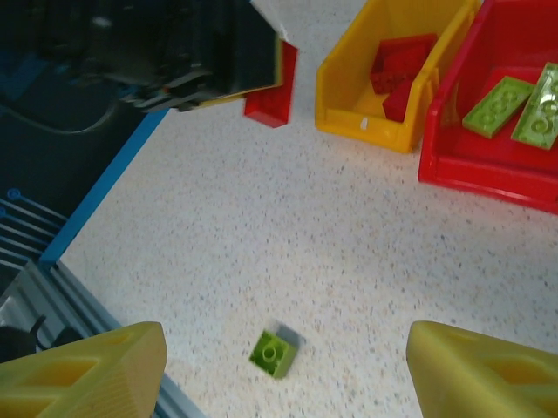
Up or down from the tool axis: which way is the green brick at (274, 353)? Down
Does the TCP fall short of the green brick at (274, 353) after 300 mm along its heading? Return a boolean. False
